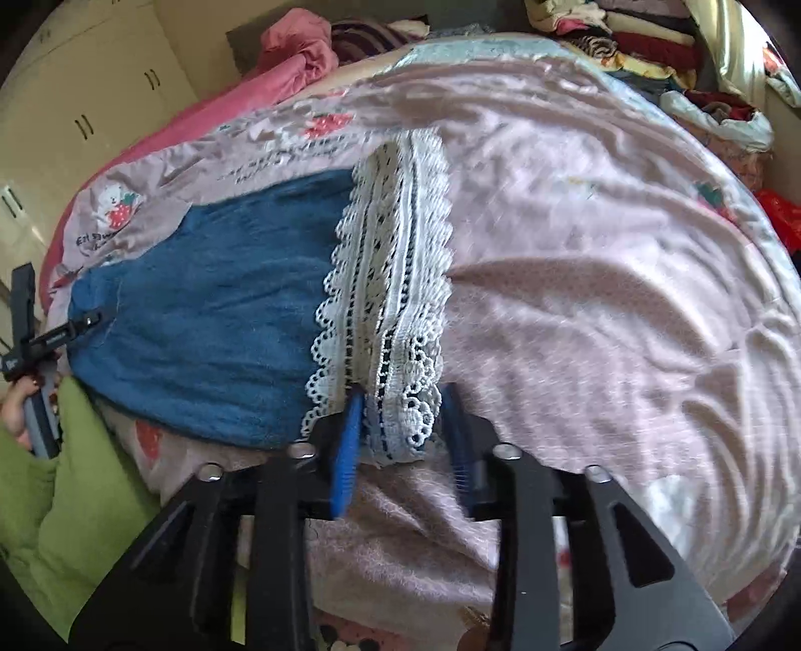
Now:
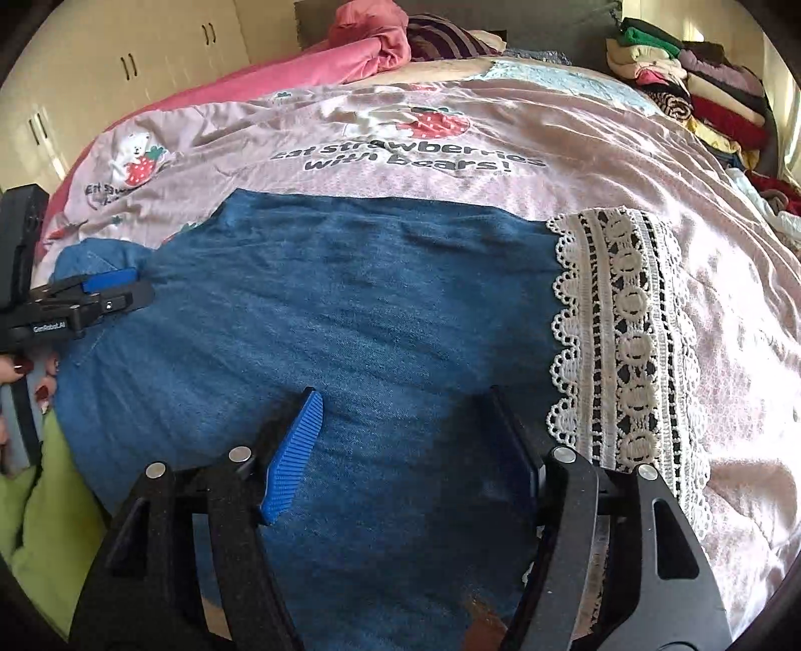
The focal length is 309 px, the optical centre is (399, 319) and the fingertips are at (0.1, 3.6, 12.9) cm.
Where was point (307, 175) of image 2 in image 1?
[237, 186]
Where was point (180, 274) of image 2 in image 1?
[148, 276]
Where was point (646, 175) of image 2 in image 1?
[477, 106]
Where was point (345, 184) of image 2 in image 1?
[258, 185]
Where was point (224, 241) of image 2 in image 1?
[182, 241]
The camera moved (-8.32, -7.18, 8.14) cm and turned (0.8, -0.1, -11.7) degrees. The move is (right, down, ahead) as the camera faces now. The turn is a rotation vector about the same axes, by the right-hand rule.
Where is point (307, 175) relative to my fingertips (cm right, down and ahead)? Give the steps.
Same point in image 1: (237, 186)
Lens distortion: too large to triangulate
Depth by eye ≈ 23.9 cm
Right of the camera ≈ -8.0 cm
Down from the camera ≈ -12.5 cm
From the fingertips = (right, down, depth) - fingertips = (-8.0, -12.5, 23.9) - (0.1, 3.6, 12.9) = (-8.1, -16.1, 11.0) cm
Between the fingers? no
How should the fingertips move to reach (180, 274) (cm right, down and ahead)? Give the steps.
Same point in image 1: (148, 276)
Lens distortion: too large to triangulate
Depth by eye ≈ 16.6 cm
Right of the camera ≈ -14.5 cm
Down from the camera ≈ -3.0 cm
From the fingertips = (right, down, depth) - fingertips = (-14.5, -3.0, 16.6) - (0.1, 3.6, 12.9) = (-14.6, -6.6, 3.7) cm
Between the fingers? no
